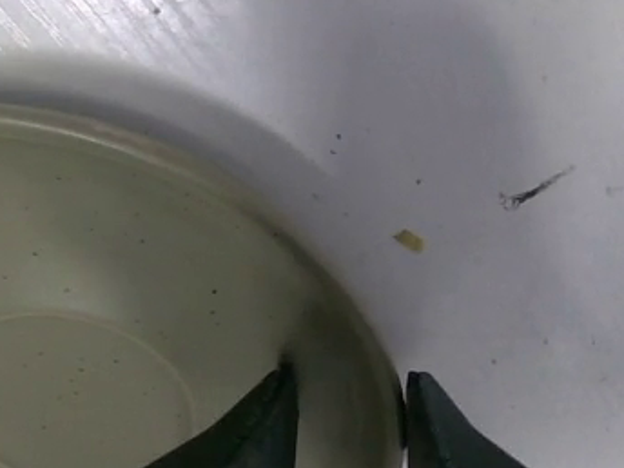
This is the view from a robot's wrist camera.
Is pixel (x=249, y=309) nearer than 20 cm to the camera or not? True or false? True
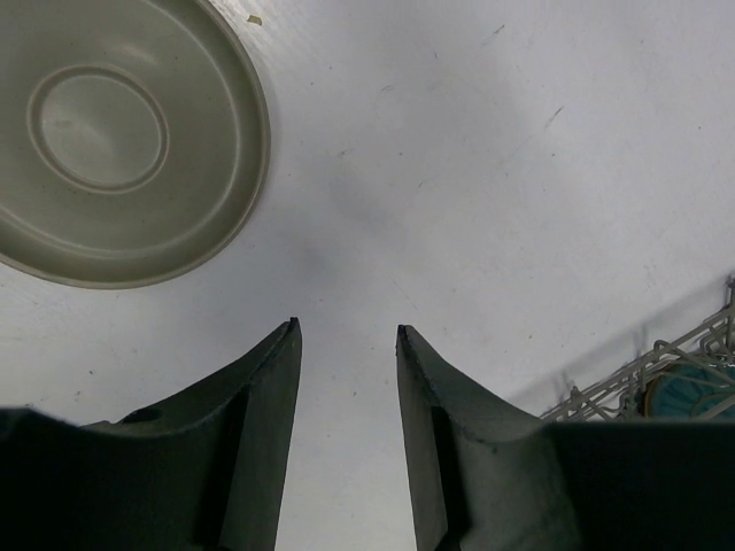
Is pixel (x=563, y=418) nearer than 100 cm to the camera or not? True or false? True
